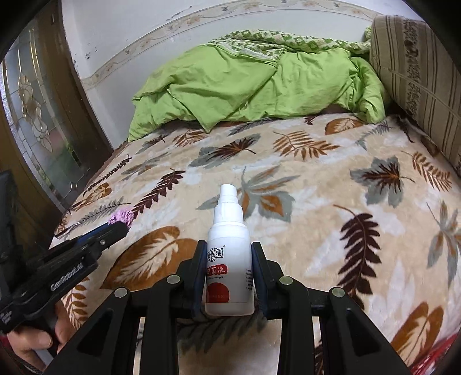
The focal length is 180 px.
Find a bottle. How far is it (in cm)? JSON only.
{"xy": [229, 270], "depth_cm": 9.7}
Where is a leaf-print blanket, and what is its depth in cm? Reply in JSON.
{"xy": [353, 204], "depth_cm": 21.6}
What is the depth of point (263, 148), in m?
0.398
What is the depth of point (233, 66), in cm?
48.6
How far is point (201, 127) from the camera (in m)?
0.595
